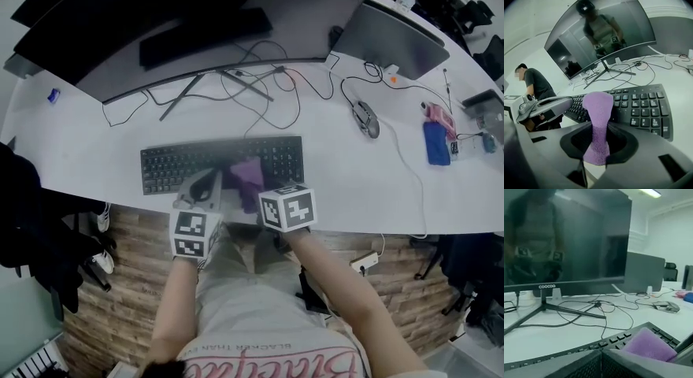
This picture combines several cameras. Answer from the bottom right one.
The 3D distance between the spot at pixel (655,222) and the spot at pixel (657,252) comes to 102.1 cm.
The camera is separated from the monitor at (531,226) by 22.8 cm.
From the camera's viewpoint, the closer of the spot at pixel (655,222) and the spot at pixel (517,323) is the spot at pixel (517,323).
